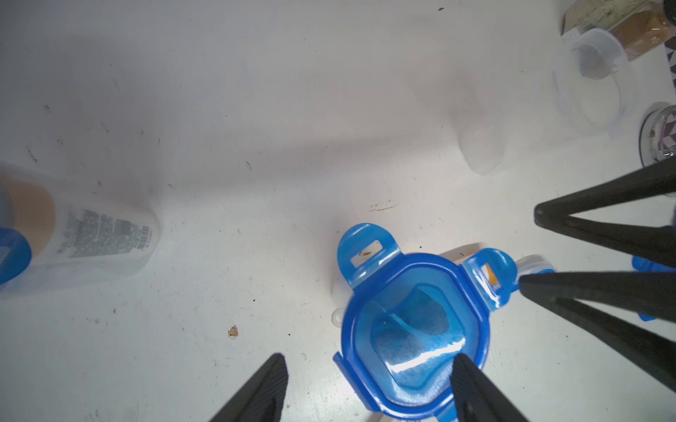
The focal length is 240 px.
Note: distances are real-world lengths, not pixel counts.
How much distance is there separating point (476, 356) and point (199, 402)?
26.0 cm

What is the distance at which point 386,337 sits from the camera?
0.133m

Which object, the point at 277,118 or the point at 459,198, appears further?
the point at 459,198

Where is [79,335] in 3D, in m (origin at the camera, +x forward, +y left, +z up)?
(0.214, 0.254, -0.092)

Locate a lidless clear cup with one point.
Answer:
(588, 77)

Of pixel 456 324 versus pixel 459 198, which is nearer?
pixel 456 324

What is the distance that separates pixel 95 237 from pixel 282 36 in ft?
0.855

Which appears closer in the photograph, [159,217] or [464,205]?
[159,217]

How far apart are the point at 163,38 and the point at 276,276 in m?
0.262

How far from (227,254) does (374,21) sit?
32.3cm

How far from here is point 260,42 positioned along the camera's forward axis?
27.0cm

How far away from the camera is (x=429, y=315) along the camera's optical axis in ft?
0.452

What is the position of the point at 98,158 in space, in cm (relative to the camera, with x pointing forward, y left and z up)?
(22.7, 25.0, 6.1)

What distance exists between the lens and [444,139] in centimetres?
31.6

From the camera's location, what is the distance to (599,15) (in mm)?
330

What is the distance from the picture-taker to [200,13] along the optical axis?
0.845 feet

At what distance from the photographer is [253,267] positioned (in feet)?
0.822

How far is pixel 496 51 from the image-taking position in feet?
1.140
